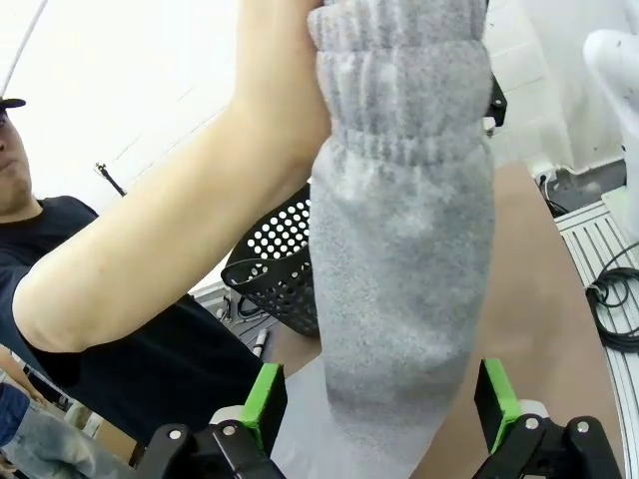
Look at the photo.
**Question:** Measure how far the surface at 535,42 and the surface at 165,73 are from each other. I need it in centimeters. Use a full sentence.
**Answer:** The direct distance between the surface at 535,42 and the surface at 165,73 works out to 184.1 cm.

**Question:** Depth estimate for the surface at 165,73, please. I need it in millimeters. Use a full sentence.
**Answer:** In this image, the depth of the surface at 165,73 is roughly 1663 mm.

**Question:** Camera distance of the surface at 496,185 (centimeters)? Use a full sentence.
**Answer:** Along the camera's viewing axis, the surface at 496,185 is 70.5 cm out.

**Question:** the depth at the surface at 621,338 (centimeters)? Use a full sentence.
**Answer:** From the viewpoint of this photo, the surface at 621,338 is 42.7 cm away.

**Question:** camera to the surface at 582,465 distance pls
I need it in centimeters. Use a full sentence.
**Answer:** The surface at 582,465 has a depth from the camera of 6.1 cm.

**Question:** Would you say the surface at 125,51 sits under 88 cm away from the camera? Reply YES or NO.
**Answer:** NO

